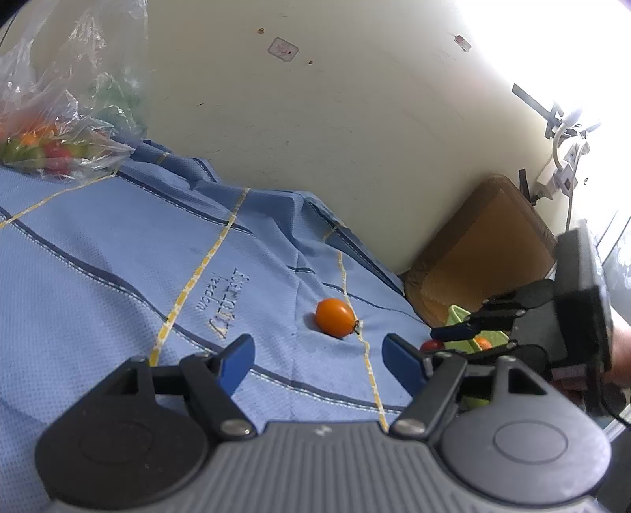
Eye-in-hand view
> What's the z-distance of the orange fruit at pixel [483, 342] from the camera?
~0.310 m
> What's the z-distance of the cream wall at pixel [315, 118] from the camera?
~0.344 m
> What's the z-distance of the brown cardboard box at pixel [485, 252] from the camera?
~0.473 m
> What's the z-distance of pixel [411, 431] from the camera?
~0.059 m
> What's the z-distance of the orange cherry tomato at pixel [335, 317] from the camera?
~0.235 m
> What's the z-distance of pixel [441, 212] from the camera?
~0.445 m
